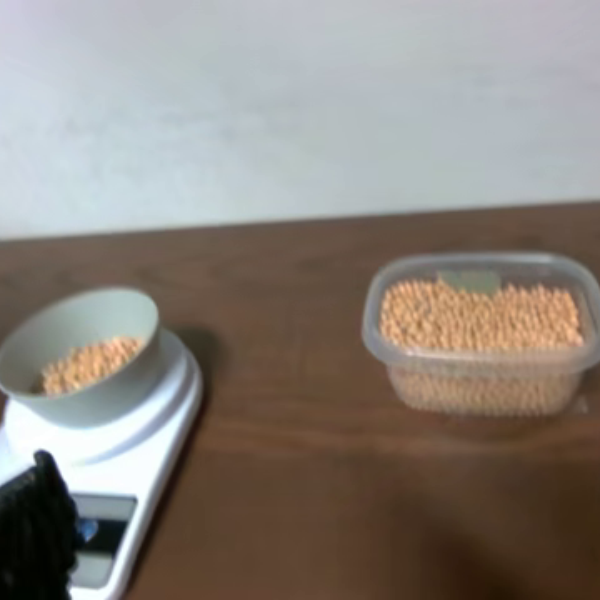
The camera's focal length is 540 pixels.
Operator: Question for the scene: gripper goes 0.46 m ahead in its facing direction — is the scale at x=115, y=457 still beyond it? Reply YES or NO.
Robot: NO.
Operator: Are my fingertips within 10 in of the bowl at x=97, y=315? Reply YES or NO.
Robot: NO.
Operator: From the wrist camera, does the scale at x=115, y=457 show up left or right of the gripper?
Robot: Left.
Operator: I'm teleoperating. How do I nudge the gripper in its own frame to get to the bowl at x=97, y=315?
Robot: Left 0.186 m, down 0.128 m, forward 0.327 m.
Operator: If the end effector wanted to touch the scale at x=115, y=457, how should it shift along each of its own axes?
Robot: Left 0.145 m, down 0.188 m, forward 0.225 m.
